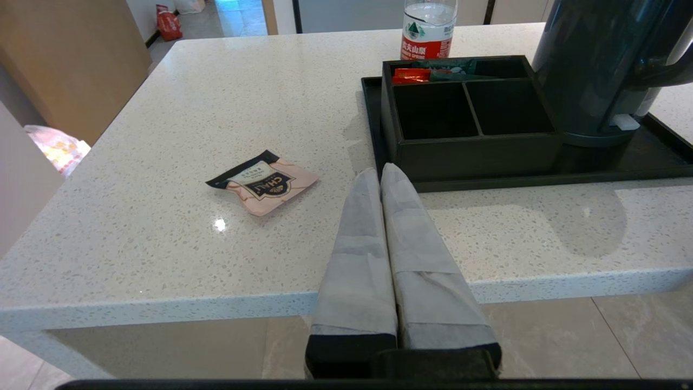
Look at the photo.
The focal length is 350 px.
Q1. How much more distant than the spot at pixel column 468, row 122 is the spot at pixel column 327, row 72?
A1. 226 millimeters

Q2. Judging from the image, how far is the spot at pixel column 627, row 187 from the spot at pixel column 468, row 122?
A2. 190 millimeters

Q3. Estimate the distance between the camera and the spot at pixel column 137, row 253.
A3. 330 millimeters

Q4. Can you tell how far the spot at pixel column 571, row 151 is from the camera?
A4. 400 millimeters

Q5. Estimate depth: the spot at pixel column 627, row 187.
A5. 369 millimeters

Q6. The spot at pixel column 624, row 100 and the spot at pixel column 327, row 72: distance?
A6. 396 millimeters

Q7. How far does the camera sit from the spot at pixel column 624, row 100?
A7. 354 millimeters

